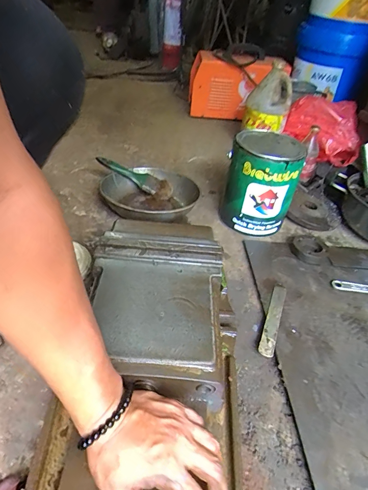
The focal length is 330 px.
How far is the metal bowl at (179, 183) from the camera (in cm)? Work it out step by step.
Endpoints: (98, 188), (198, 198)
Physical size ≈ 25.4 cm
Size in pixels = √((198 − 98)² + (198 − 188)²) = 100 px
Depth = focal length × physical size ÷ size in pixels = 330 × 25.4 ÷ 100 = 83.8 cm
